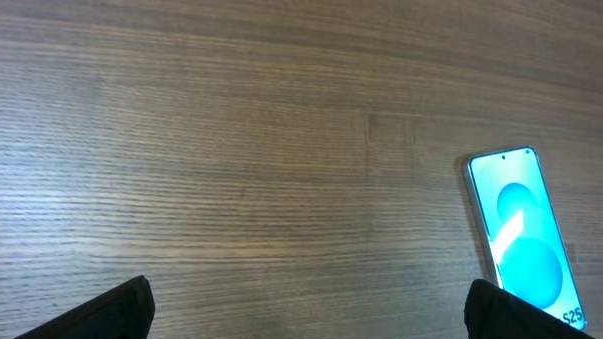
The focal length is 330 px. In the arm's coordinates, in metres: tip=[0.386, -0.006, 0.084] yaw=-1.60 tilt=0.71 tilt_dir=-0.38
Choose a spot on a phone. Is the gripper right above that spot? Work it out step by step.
Phone: at (530, 270)
Going straight down, the gripper lands at: (264, 272)
Gap right in the picture ≈ 0.196 m
Gap up in the picture ≈ -0.001 m
Picture right, in the arm's axes = (cos(yaw), sin(yaw)) = (cos(-1.60), sin(-1.60)) = (-0.029, -1.000)
Picture up, in the arm's axes = (-sin(yaw), cos(yaw)) = (1.000, -0.029)
Move = gap right * picture right + gap up * picture up = 0.196 * (-0.029, -1.000) + (-0.001) * (1.000, -0.029) = (-0.007, -0.196) m
Goal = tip + move = (0.386, -0.006) + (-0.007, -0.196) = (0.379, -0.202) m
Length of the move = sqrt((-0.007)^2 + (-0.196)^2) = 0.196 m
Lined up (within 0.02 m)? 0.196 >= 0.02, so no
